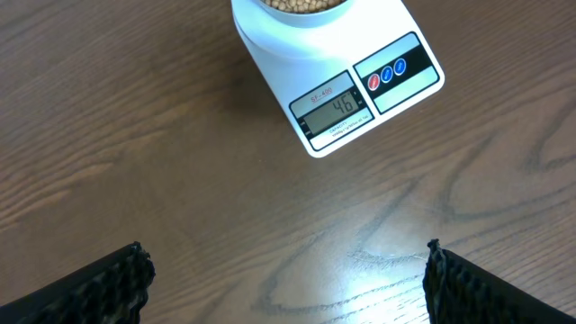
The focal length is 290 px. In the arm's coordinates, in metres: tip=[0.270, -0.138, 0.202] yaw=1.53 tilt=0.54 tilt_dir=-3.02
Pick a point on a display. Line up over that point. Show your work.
Display: pixel (333, 107)
Spot straight below the gripper: (308, 210)
Error right in the image: about 0.024 m
Error up in the image: about 0.102 m
Image right, in the arm's axes = (cos(yaw), sin(yaw)) = (cos(1.53), sin(1.53)) = (0.041, 0.999)
Image up, in the arm's axes = (-sin(yaw), cos(yaw)) = (-0.999, 0.041)
Move = error right * image right + error up * image up = 0.024 * (0.041, 0.999) + 0.102 * (-0.999, 0.041) = (-0.101, 0.028) m
Goal = tip + move = (0.270, -0.138) + (-0.101, 0.028) = (0.169, -0.110) m
Distance to move = sqrt((-0.101)^2 + 0.028^2) = 0.105 m
Lined up before moving (within 0.02 m)? 0.105 >= 0.02, so no
